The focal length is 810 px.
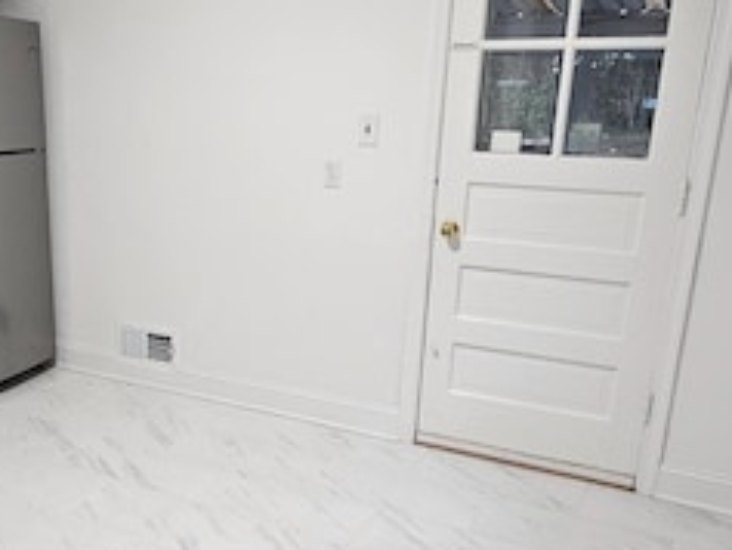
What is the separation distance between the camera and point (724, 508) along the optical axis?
2923 millimetres

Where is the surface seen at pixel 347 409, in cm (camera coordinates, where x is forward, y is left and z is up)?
(339, 10, -57)

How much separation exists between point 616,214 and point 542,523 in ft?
3.53

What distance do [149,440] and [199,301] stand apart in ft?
2.33

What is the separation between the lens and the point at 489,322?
3128mm

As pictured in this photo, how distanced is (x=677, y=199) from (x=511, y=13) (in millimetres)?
844

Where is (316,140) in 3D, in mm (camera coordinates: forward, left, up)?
(3279, 222, 530)

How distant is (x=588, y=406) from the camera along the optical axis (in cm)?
306

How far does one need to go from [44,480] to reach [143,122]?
164 cm

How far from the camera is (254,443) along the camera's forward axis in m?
3.21

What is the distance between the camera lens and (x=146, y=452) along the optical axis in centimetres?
304

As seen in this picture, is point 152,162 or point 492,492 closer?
point 492,492

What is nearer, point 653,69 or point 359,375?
point 653,69

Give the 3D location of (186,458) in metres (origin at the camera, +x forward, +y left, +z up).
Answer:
(3.01, 0.71, -0.72)

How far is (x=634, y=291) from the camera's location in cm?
295

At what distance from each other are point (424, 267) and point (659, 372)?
0.90m

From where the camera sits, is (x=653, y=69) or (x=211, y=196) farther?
(x=211, y=196)

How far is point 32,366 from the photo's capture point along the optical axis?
3705 millimetres

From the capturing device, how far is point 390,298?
10.7 ft

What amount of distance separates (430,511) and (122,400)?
159 cm

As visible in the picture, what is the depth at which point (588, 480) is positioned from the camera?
121 inches
